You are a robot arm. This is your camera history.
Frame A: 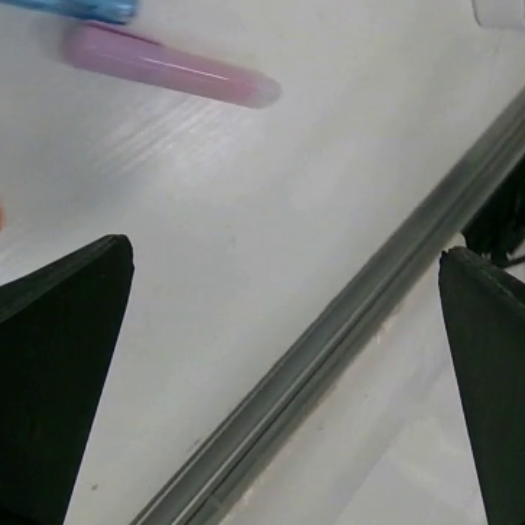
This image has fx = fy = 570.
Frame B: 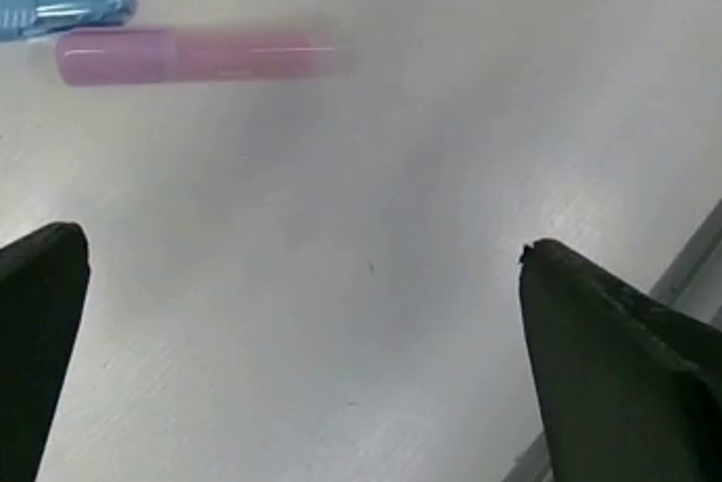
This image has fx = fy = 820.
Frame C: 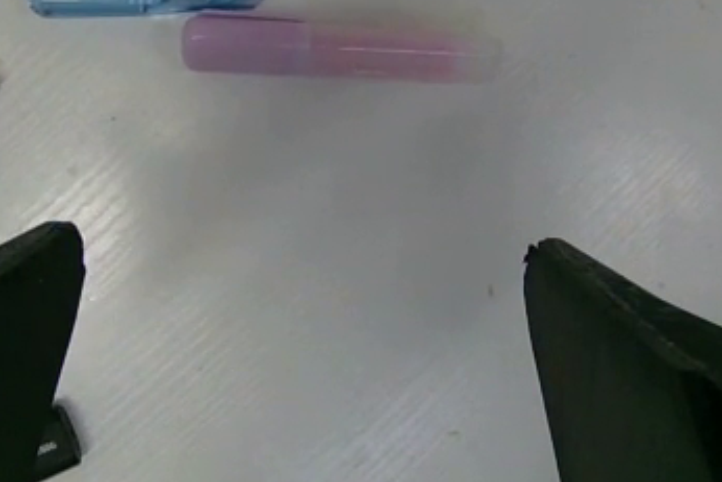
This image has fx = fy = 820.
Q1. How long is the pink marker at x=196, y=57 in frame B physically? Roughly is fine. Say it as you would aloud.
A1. One hundred fifteen millimetres

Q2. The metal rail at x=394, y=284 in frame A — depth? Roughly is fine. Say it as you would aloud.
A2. Four hundred ninety-six millimetres

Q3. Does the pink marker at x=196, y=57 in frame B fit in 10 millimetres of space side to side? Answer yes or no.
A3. No

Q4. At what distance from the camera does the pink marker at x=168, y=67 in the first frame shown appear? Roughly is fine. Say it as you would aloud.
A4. Two hundred seventy-two millimetres

